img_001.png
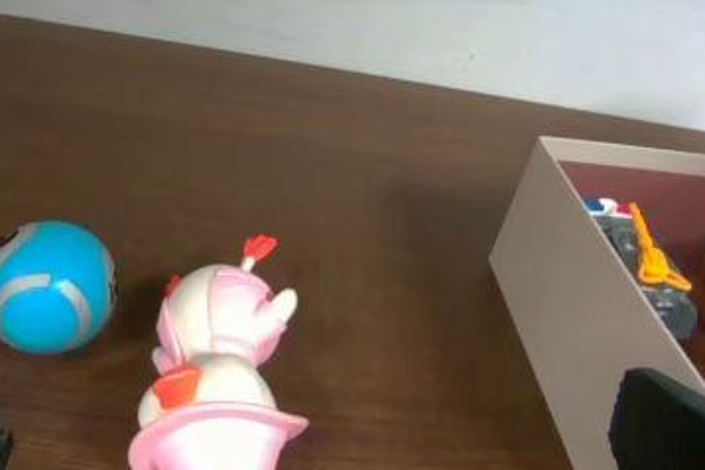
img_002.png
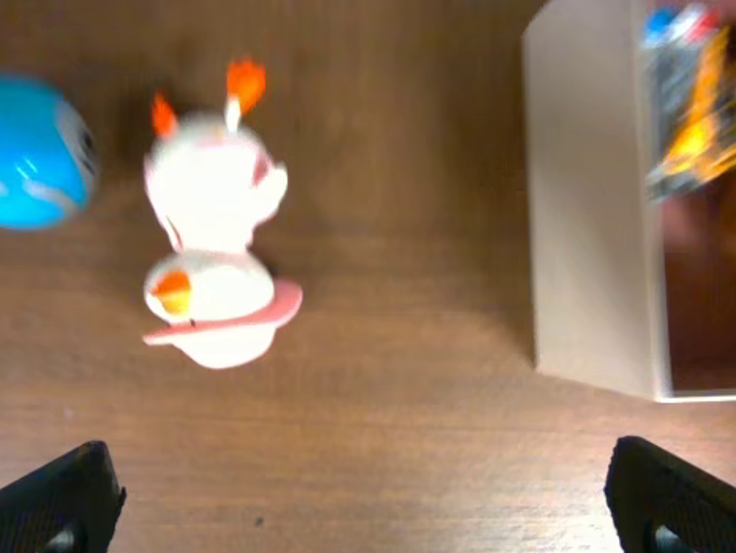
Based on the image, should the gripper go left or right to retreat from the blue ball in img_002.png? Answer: right
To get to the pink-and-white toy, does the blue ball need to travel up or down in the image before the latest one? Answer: down
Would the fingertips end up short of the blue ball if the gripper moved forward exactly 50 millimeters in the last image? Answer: yes
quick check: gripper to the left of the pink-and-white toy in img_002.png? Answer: no
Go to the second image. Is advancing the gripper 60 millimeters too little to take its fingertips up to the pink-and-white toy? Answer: yes
